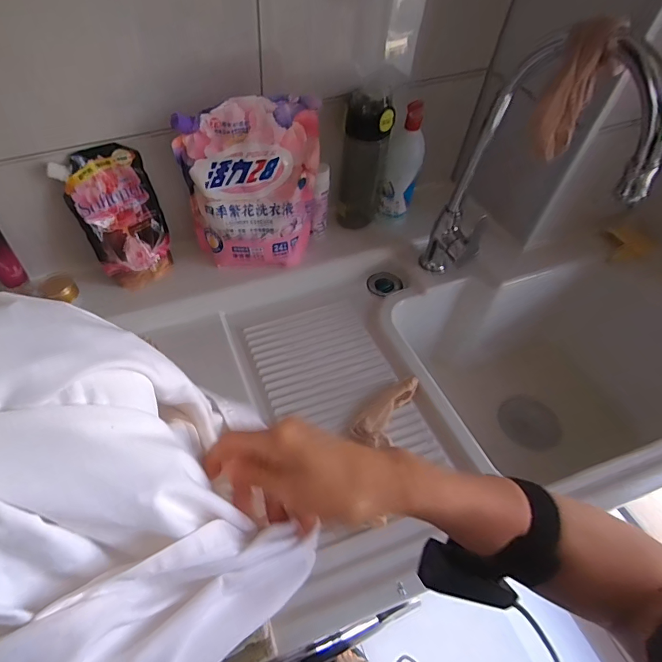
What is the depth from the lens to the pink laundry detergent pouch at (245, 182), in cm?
66.2
